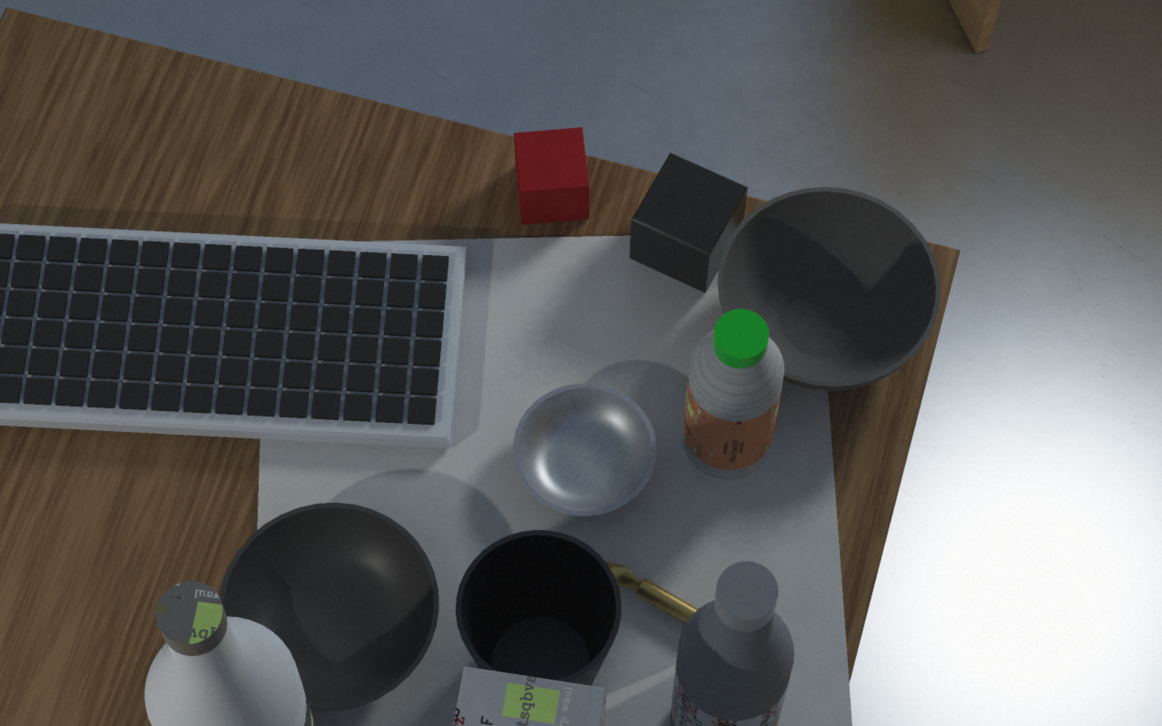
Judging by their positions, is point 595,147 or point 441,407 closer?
point 441,407

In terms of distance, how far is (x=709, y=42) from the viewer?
2.721 metres

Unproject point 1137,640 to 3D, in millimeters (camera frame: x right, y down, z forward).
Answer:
(540, 269, 2435)

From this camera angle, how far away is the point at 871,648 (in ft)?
7.977

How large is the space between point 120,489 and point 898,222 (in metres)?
0.489

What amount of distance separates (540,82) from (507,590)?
4.488 feet

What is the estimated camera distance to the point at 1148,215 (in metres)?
2.632

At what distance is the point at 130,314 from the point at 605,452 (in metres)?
0.299

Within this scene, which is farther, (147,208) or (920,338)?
(147,208)

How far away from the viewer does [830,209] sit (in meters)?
1.517

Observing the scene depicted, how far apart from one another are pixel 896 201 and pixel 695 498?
121.9cm

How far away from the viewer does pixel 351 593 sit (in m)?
1.446

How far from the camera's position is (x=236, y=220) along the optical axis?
5.105 feet

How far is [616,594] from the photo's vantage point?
134.4 cm

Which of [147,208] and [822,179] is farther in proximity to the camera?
[822,179]

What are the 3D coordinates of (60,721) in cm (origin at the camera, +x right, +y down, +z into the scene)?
(-29.5, 20.3, 142.0)

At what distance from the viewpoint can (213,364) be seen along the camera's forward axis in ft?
4.898

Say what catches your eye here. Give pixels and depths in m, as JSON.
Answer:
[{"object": "cube", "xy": [552, 175], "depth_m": 1.522}, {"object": "bottle", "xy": [733, 654], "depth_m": 1.247}]
